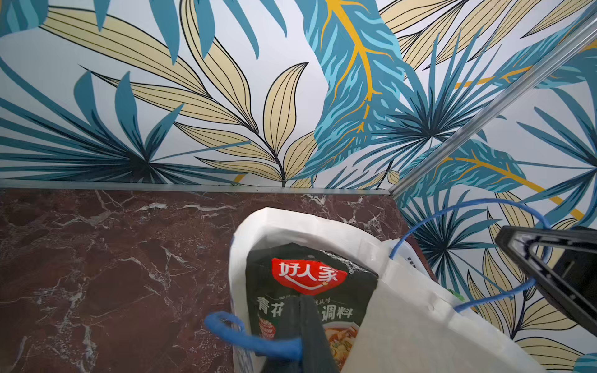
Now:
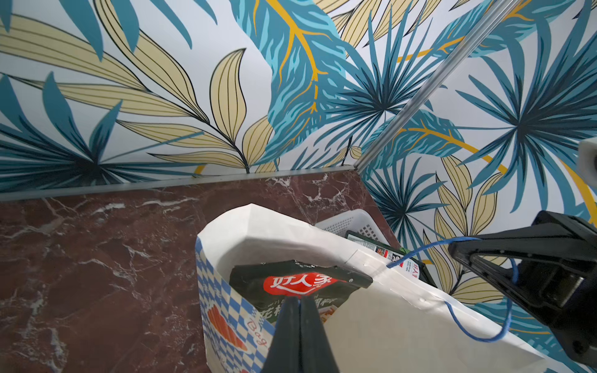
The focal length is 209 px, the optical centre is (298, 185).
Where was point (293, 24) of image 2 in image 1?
[358, 42]
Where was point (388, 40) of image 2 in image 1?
[450, 64]
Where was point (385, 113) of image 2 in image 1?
[432, 139]
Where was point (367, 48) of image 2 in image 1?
[427, 71]
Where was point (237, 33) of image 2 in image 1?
[303, 47]
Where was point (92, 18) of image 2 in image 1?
[175, 23]
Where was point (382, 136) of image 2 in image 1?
[424, 163]
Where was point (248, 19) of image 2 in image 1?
[316, 34]
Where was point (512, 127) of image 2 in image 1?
[591, 167]
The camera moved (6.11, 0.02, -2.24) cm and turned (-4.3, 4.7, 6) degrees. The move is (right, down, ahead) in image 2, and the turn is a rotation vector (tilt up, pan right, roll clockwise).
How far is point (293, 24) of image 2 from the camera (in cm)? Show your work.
In image 1: (358, 42)
Lens distortion: small, but non-square pixels can throw off triangulation
Estimated depth ~ 39.3 cm
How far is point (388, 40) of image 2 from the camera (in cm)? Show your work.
In image 1: (450, 64)
Lens distortion: small, but non-square pixels can throw off triangulation
Estimated depth ~ 51.3 cm
